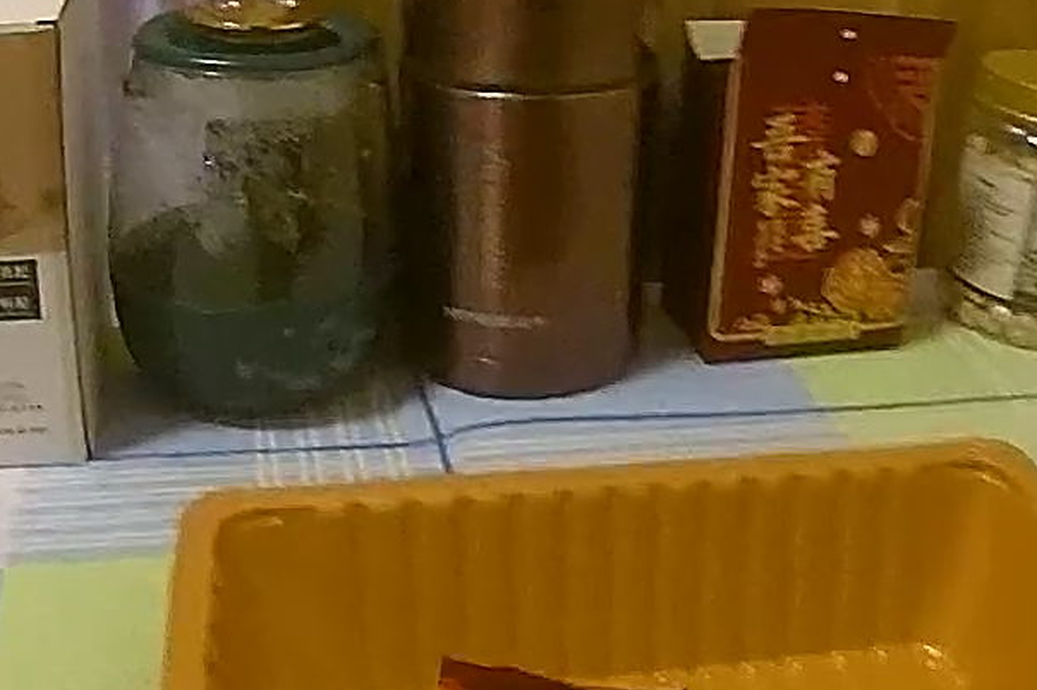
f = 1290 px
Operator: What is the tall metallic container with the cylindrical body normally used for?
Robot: It is normally used for keeping drinks hot or cold.
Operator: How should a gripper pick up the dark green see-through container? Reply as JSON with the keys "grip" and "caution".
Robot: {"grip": "close around the middle of the body with steady, gentle pressure", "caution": "keep it upright and avoid knocking it, as it may be breakable"}
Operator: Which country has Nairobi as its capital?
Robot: Kenya
Operator: What's the distance between the object at column 818, row 187 and the brown flask at column 529, row 162?
Robot: It comes to 13.6 centimetres.
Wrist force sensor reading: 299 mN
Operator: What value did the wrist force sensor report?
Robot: The wrist force sensor reported 299 mN.
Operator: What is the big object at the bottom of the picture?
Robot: It is an orange-yellow tray with ridged sides.
Operator: In this image, is the object at column 818, row 187 narrower than 20 centimetres? True or false?
Robot: true
